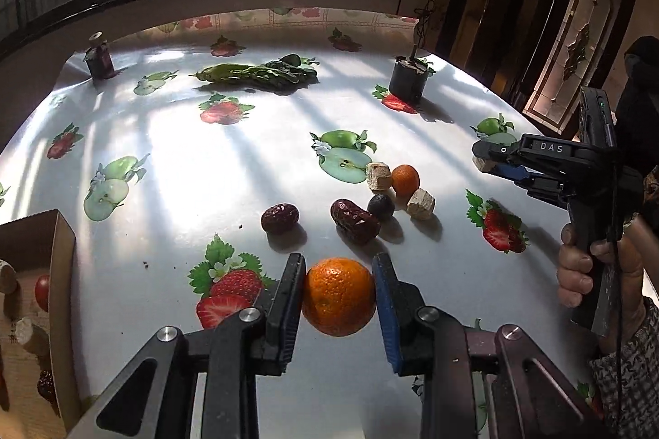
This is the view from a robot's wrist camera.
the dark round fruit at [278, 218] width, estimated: 0.031 m
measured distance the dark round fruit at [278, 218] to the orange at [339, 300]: 0.121 m
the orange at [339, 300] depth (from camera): 0.104 m
